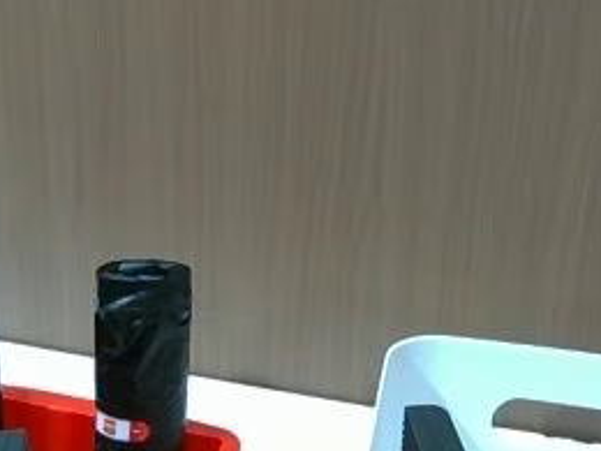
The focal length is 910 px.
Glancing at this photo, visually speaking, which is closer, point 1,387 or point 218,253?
point 1,387

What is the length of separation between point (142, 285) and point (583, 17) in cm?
28.7

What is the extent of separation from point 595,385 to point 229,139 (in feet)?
0.846

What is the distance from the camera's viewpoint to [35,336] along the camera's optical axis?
0.678 m

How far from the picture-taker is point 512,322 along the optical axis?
59.3 cm

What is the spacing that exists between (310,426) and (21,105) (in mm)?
292

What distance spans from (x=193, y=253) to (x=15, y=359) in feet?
0.544

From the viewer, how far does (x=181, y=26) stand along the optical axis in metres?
0.566

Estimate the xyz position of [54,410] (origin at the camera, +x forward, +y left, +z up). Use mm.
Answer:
(483, 132, -99)

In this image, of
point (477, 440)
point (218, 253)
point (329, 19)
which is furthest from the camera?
point (218, 253)

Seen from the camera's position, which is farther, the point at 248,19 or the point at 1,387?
the point at 248,19

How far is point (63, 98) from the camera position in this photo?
601 mm

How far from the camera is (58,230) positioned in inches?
25.18

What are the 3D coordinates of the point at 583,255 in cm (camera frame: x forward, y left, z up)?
(56.6, -16.7, -1.7)

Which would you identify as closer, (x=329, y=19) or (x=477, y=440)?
(x=477, y=440)

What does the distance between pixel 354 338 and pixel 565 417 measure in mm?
139

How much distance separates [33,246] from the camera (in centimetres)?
64.9

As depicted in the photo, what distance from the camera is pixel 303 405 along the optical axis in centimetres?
63.5

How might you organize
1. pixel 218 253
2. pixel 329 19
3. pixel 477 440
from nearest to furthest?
pixel 477 440 → pixel 329 19 → pixel 218 253

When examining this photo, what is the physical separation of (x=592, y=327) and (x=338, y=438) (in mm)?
172

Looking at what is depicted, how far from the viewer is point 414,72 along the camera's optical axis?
546 mm

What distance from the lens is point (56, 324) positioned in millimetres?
670

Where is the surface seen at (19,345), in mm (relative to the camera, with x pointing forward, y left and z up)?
(683, 215, -92)
